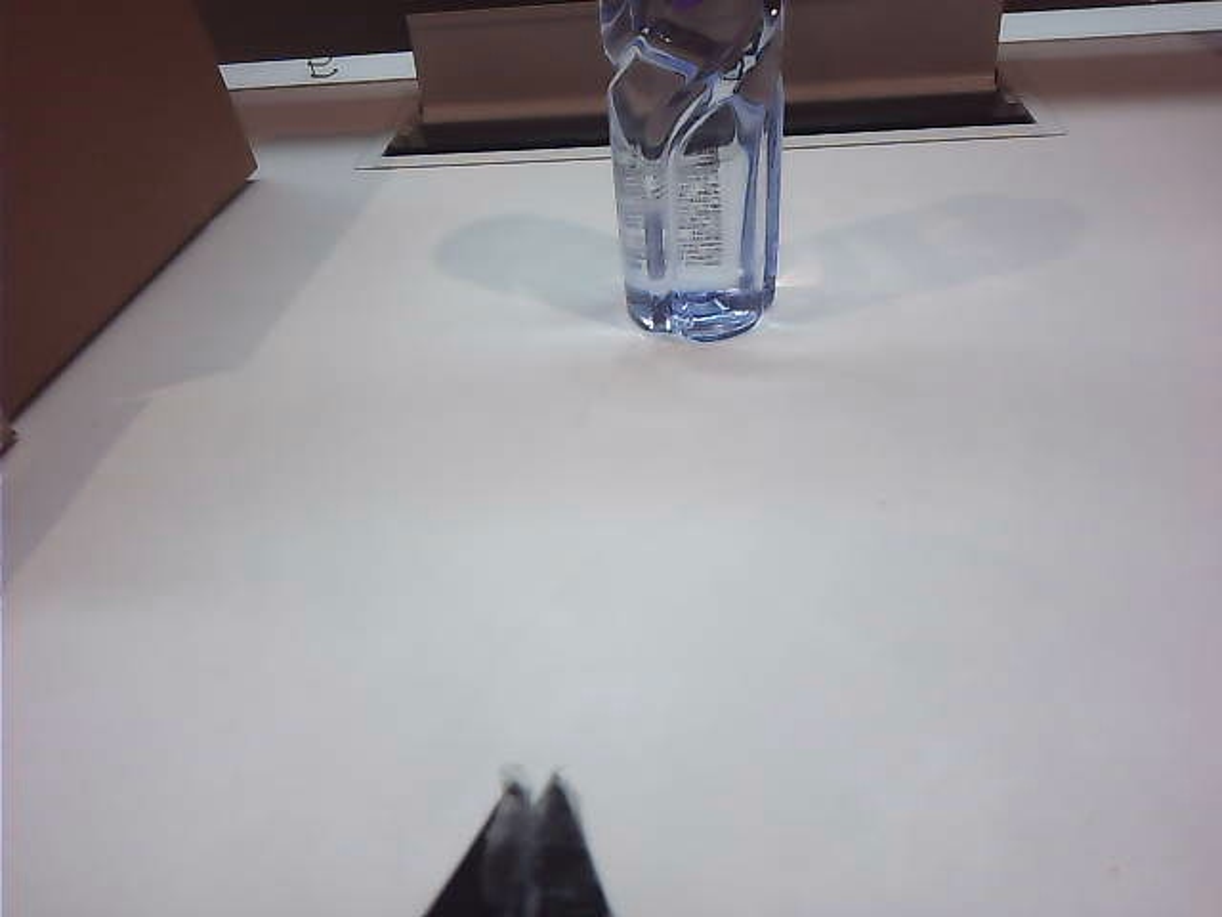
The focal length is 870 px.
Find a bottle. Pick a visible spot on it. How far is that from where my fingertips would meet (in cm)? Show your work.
Where the fingertips would meet: pixel (540, 794), depth ≈ 9.6 cm
Bottle: pixel (694, 94), depth ≈ 28.5 cm
Ahead = object depth - fingertip depth = 28.5 - 9.6 = 18.9 cm
Right of the fingertips ≈ 3.3 cm
Down from the fingertips ≈ -15.5 cm
Total distance = √(ahead² + right² + down²) = √(18.9² + 3.3² + (-15.5)²) = 24.7 cm
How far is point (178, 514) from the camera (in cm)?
29.3
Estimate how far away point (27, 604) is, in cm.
26.7
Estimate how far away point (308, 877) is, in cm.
19.6
